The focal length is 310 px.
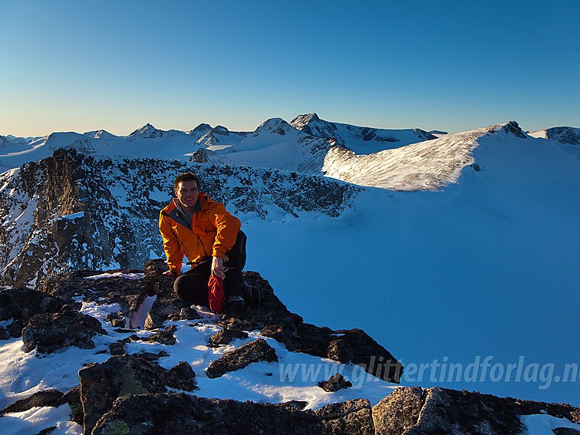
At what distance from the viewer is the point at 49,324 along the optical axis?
292cm

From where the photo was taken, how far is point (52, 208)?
502 inches

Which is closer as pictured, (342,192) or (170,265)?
(170,265)

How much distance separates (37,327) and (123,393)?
1464 mm

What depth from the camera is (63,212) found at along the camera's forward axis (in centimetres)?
1203

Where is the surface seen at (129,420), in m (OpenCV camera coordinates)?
(-0.81, 1.03, 1.60)

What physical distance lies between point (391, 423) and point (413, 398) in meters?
0.26

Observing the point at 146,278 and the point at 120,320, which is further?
the point at 146,278

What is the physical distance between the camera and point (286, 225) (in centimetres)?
1626

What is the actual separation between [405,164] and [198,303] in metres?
25.3

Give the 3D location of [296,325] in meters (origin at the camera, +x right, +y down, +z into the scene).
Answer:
(0.10, 1.56, 4.47)

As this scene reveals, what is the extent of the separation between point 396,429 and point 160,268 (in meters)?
5.41

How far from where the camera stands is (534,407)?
2268mm

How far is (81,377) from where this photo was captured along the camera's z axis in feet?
6.71

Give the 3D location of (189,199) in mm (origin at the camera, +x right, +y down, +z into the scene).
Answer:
(-1506, -277, 4694)

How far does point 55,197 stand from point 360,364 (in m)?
14.5

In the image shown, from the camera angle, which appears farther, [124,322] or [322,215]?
[322,215]

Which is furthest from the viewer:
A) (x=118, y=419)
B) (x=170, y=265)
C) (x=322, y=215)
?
(x=322, y=215)

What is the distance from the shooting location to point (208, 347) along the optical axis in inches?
139

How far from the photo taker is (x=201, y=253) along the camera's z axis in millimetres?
5173

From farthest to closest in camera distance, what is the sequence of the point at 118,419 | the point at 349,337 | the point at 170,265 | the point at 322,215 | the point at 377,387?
the point at 322,215
the point at 170,265
the point at 349,337
the point at 377,387
the point at 118,419

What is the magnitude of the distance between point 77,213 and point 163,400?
11.8 meters

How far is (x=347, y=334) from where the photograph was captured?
14.0ft
